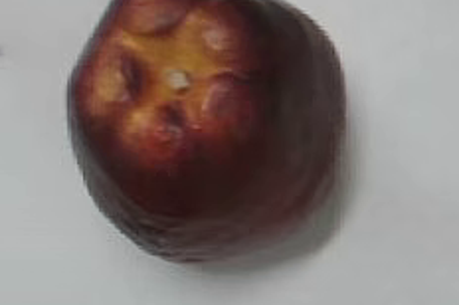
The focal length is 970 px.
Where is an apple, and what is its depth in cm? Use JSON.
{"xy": [206, 88], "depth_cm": 20.3}
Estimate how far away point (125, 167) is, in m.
0.211
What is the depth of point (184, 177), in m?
0.208
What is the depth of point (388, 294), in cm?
26.4
